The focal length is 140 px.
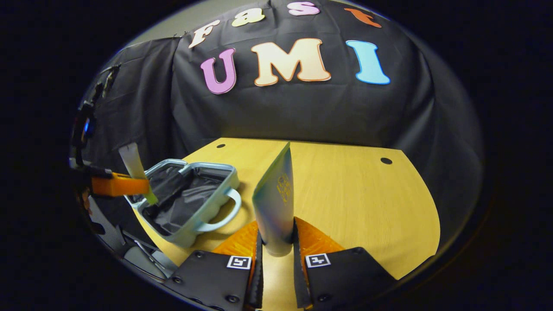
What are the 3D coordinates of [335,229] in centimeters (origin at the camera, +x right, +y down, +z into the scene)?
(13.1, 18.1, 25.7)

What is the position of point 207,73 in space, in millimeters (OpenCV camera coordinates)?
(-420, -587, 597)

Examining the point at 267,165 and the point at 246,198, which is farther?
the point at 267,165

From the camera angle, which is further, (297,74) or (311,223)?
(297,74)

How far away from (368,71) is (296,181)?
65.0cm

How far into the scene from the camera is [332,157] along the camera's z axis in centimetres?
53.9

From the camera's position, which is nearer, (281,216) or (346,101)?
(281,216)

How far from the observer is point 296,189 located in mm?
399

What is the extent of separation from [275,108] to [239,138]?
1.015ft

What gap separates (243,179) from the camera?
0.462 metres

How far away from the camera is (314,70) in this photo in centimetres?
49.2

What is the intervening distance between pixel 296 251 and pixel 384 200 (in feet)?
1.208

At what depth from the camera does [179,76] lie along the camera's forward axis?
63.9 cm

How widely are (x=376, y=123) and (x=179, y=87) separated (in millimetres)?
1266

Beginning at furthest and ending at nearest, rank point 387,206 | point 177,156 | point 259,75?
point 177,156, point 259,75, point 387,206

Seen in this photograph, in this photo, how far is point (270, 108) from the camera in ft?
2.126

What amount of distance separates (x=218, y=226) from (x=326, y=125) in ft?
2.044

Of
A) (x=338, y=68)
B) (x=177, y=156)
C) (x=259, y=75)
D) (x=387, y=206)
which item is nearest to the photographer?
(x=387, y=206)

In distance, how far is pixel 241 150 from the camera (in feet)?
2.160

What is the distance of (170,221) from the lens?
0.885 feet

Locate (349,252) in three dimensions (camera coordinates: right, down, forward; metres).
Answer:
(0.047, 0.068, 0.061)

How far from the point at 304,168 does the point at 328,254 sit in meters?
0.436

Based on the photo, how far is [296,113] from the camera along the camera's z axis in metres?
0.628
